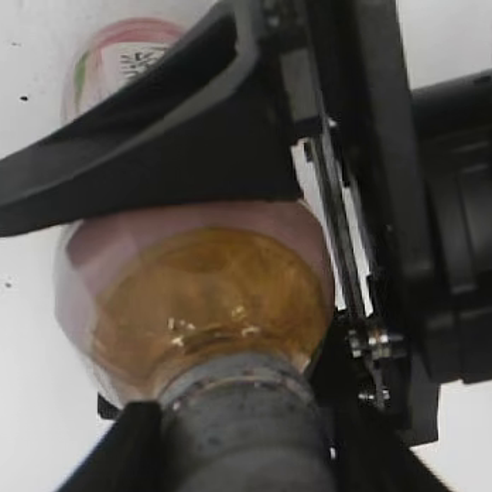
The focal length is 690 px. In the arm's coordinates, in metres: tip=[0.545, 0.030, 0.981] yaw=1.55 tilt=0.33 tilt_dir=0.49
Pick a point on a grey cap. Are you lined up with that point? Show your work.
Grey cap: at (242, 472)
Where the gripper would land: (251, 458)
Error right in the image ≈ -0.003 m
Error up in the image ≈ 0.010 m, after correcting for the viewing angle (in raw pixels, the point is below the landing spot)
Image right, in the arm's axes = (cos(yaw), sin(yaw)) = (cos(1.55), sin(1.55)) = (0.021, 1.000)
Image up, in the arm's axes = (-sin(yaw), cos(yaw)) = (-1.000, 0.021)
Move = error right * image right + error up * image up = -0.003 * (0.021, 1.000) + 0.010 * (-1.000, 0.021) = (-0.010, -0.003) m
Goal = tip + move = (0.545, 0.030) + (-0.010, -0.003) = (0.535, 0.027) m
Distance to move = sqrt((-0.010)^2 + (-0.003)^2) = 0.010 m
Lined up (within 0.02 m)? 0.010 < 0.02, so yes
